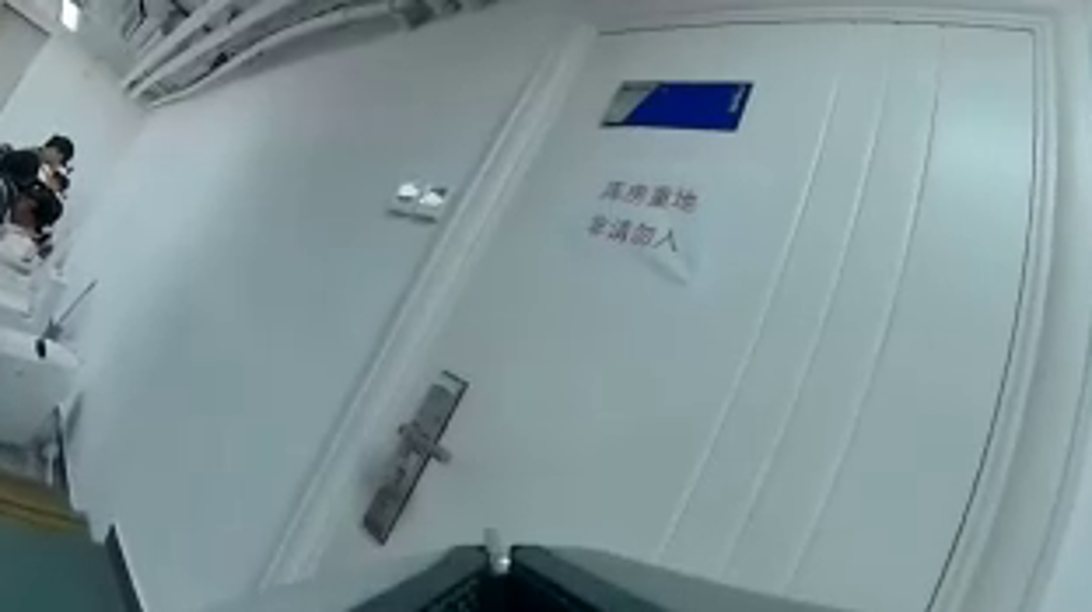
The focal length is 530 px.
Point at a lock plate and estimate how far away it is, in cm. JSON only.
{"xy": [418, 456], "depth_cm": 93.8}
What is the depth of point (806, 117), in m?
0.764
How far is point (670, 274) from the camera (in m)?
0.805
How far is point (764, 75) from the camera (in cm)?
84.5
